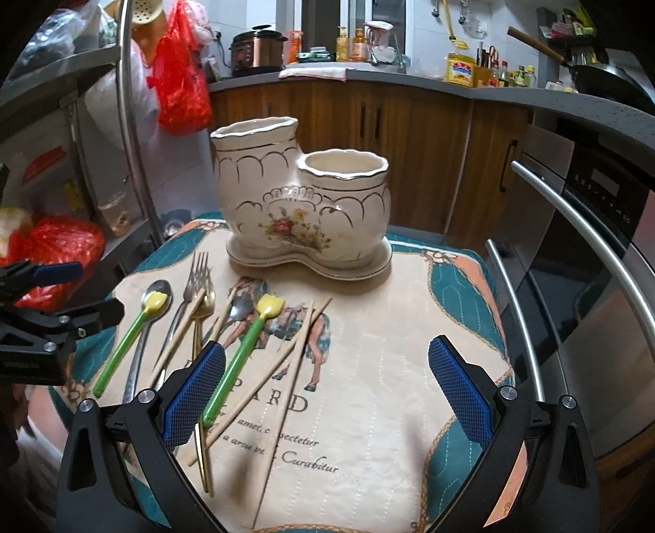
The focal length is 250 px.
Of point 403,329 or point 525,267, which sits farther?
point 525,267

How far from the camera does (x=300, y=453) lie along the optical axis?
0.437 feet

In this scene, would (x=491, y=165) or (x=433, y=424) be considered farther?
(x=491, y=165)

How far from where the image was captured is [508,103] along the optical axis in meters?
0.408

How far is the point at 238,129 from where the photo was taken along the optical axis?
22.1 cm

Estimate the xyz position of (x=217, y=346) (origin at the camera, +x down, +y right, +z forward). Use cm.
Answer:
(3.3, -4.9, 10.1)

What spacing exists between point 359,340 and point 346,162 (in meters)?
0.168

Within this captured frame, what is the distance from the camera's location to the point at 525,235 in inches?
16.31

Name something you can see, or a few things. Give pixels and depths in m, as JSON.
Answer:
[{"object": "printed cushion cover", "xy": [369, 369], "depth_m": 0.184}, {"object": "chopsticks", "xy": [293, 372], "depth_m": 0.181}]

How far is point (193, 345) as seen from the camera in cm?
19.2

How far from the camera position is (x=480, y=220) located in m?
0.679

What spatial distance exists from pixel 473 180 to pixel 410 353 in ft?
2.715

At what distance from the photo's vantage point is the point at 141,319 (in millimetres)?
205

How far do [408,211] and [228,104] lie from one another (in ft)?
3.243

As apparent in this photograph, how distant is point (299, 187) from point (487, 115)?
31.23 inches

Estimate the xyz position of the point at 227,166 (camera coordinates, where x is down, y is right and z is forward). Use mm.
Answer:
(-90, -87, 193)

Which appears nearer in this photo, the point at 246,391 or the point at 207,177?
the point at 246,391

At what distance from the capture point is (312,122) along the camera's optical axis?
3.043 ft
